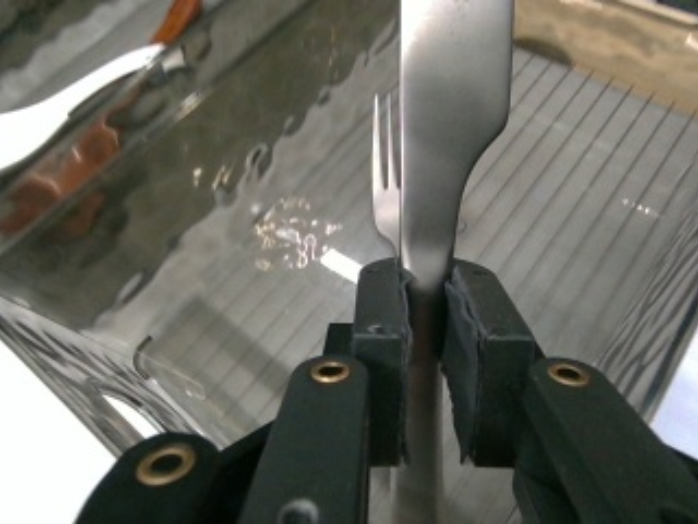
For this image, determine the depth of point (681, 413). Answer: 158 mm.
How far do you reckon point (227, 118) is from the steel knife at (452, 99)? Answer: 107 mm.
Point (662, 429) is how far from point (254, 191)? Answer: 178 mm.
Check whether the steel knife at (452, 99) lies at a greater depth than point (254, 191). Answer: Nope.
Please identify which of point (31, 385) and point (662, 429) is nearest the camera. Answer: Point (662, 429).
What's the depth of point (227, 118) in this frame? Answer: 169 mm.
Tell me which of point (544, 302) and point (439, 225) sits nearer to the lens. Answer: Point (439, 225).
